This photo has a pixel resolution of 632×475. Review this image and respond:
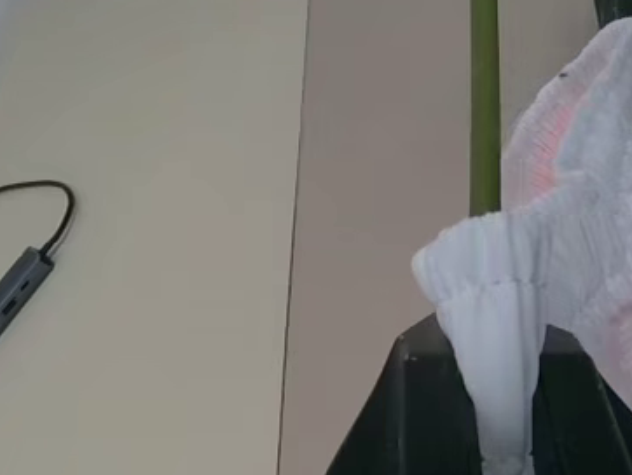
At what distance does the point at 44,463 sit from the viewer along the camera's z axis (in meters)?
0.408

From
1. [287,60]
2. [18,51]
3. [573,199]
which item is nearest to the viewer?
[573,199]

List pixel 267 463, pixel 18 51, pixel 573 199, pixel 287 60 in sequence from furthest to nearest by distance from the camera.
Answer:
pixel 18 51
pixel 287 60
pixel 267 463
pixel 573 199

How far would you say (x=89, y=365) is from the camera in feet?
1.425

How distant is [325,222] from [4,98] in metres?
0.479

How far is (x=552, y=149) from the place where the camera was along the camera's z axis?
0.141 m

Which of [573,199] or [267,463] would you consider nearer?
[573,199]

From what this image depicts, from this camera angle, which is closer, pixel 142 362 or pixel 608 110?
pixel 608 110

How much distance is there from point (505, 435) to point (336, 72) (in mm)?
422

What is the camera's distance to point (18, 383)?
46.8 cm

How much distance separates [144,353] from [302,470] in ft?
0.480

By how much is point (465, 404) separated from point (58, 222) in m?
0.527

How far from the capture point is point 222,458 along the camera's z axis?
1.100 feet

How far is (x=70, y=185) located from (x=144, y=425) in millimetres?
256

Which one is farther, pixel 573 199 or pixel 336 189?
pixel 336 189

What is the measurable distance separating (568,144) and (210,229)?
0.329m

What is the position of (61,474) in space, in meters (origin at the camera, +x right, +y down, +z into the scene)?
(-0.142, 0.133, 0.395)

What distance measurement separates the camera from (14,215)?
59.5 cm

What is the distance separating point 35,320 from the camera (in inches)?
19.49

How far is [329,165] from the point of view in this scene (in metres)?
0.418

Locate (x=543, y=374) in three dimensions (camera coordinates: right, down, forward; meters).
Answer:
(0.023, 0.014, 0.067)

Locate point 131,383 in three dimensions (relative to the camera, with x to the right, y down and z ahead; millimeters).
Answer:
(-104, 84, 404)

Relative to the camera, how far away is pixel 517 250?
0.074 metres
